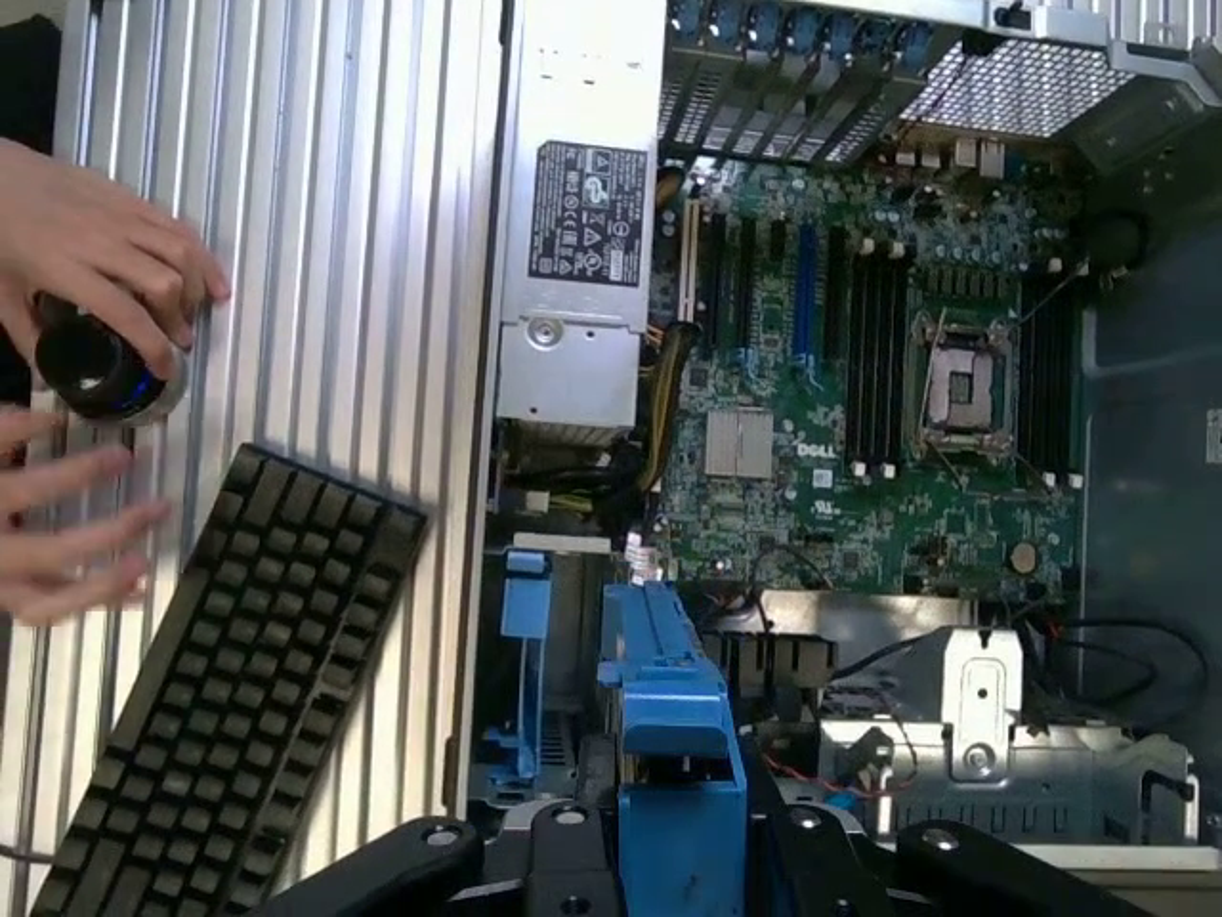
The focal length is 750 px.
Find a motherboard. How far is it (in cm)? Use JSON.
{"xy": [860, 365], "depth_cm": 50.2}
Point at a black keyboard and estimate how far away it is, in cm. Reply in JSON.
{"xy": [239, 688], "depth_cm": 43.6}
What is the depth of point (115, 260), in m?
0.43
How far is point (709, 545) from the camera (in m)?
0.49
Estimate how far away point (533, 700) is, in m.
0.37
